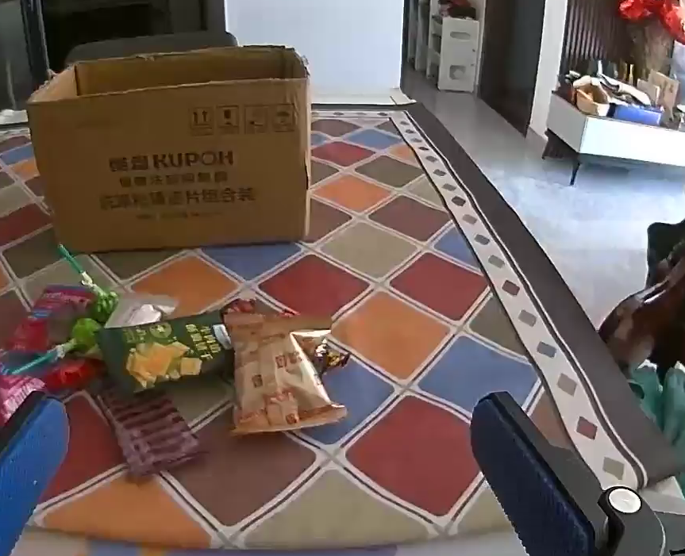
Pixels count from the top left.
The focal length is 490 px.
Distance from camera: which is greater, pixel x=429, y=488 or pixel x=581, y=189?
That's pixel x=581, y=189.
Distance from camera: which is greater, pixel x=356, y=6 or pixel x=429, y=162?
That's pixel x=356, y=6.
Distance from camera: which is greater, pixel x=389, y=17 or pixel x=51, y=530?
That's pixel x=389, y=17.
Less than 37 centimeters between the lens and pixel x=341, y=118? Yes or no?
no
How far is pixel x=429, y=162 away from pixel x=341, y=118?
About 19.3 centimeters, straight-line.
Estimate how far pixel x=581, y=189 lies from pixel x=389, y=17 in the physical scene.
The distance is about 143.6 centimeters.
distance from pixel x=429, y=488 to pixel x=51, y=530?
They're about 20.3 centimeters apart.
